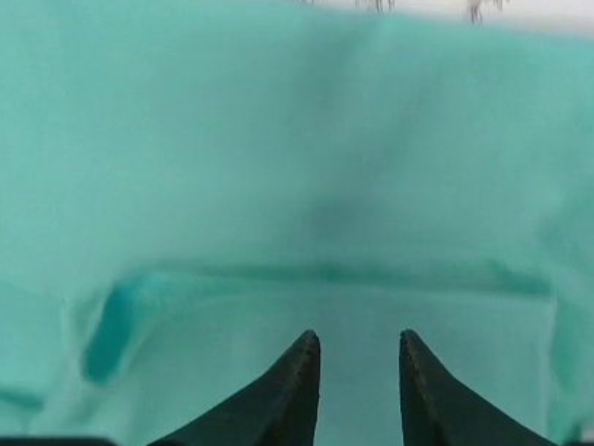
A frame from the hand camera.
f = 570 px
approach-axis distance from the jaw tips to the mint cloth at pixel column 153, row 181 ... 5.8 centimetres
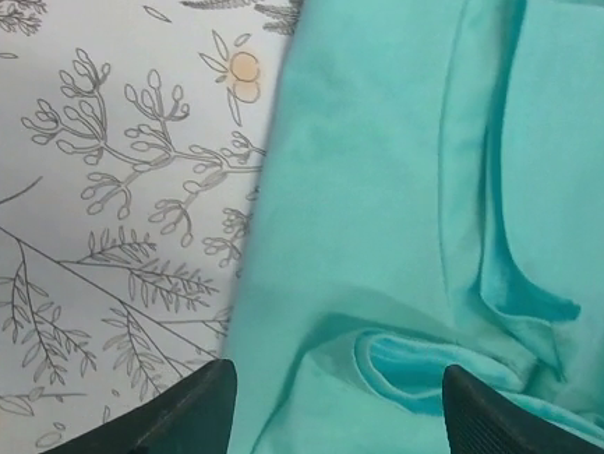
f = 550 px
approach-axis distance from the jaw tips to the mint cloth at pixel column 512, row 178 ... 11.4 centimetres
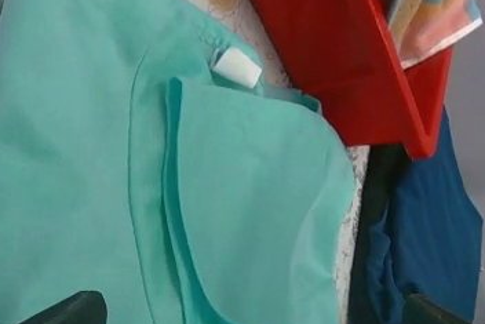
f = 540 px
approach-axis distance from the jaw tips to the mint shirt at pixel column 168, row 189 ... 9.0 centimetres
